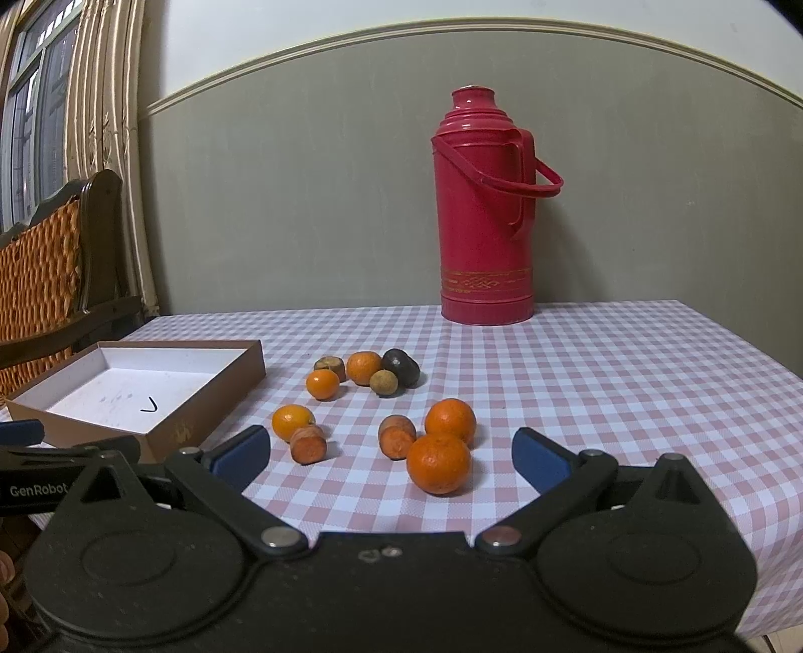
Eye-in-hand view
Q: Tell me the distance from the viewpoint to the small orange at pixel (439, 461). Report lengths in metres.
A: Approximately 0.216 m.
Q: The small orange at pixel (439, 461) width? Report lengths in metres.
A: Approximately 0.040 m.
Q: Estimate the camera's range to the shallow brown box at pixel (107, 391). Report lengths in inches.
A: Approximately 15.5 in.
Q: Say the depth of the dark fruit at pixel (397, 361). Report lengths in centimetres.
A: Approximately 36.6 cm.
